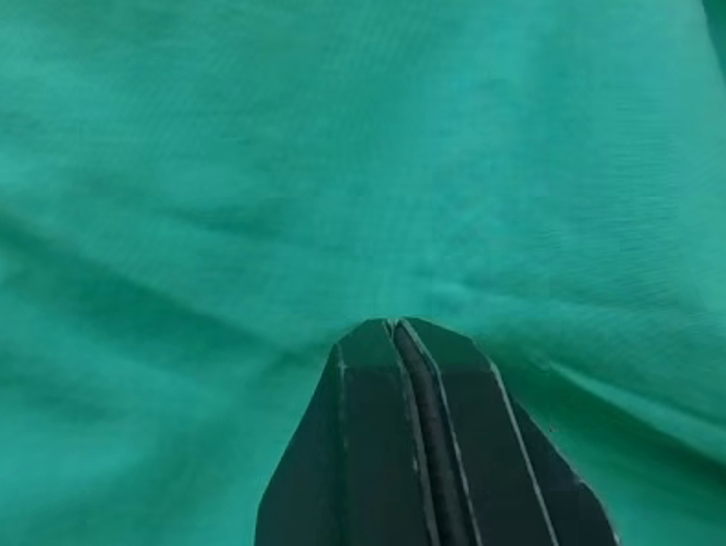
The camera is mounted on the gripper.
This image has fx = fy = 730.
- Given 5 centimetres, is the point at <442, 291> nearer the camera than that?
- No
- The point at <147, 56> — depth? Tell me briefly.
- Close to 9.5 centimetres.
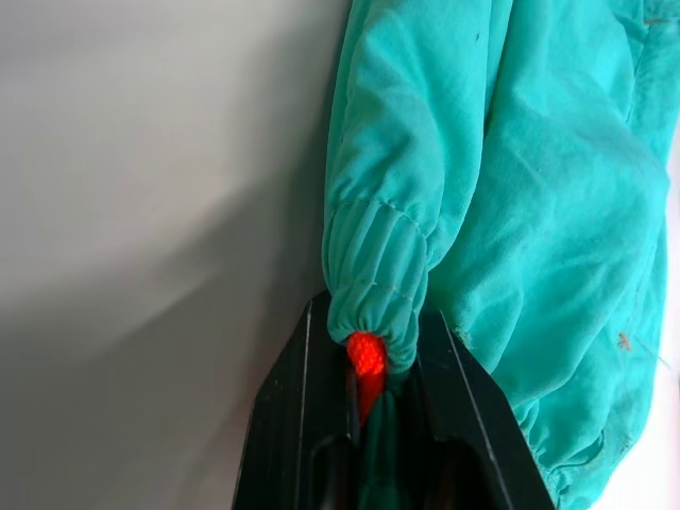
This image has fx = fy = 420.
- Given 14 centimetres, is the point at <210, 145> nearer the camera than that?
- Yes
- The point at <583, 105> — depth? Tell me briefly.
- Close to 11.9 centimetres.
